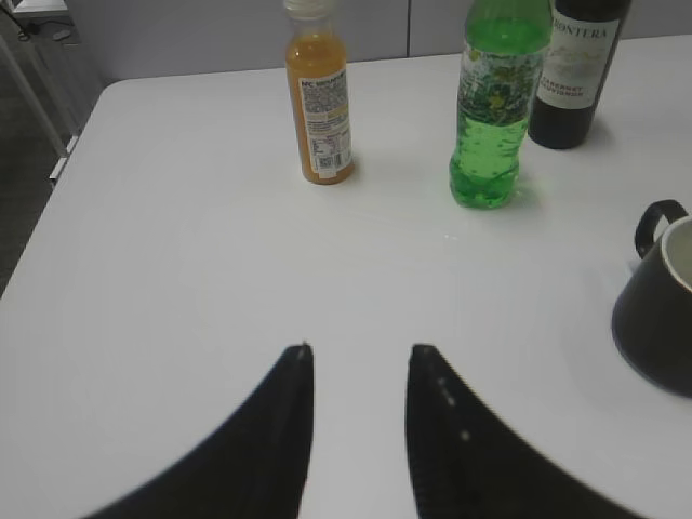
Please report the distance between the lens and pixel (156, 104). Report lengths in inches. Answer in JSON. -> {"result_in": 24.8}
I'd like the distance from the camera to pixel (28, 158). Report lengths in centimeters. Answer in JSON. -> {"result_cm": 176.9}
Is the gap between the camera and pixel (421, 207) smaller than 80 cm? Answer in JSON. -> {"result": true}
